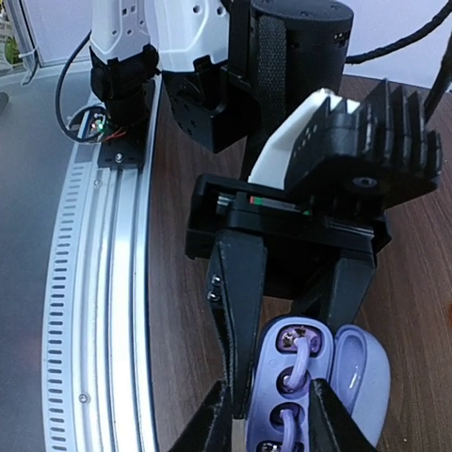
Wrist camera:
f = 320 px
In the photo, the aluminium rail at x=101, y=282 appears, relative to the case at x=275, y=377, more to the left.
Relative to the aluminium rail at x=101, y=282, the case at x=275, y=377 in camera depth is closer.
